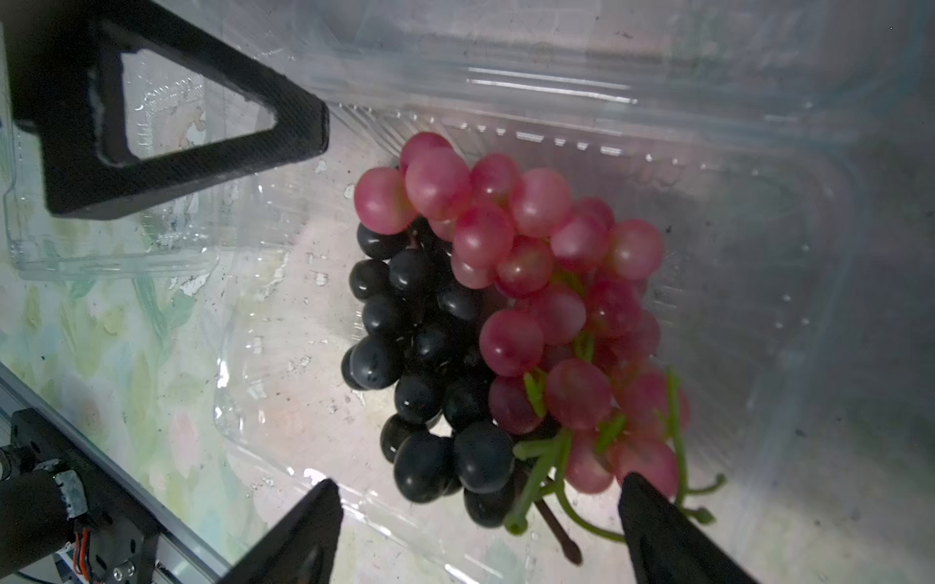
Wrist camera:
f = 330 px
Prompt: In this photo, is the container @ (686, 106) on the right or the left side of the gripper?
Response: right

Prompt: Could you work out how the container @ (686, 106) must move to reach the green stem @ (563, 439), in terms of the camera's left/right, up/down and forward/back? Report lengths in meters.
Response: left: 0.054 metres, down: 0.103 metres, back: 0.029 metres

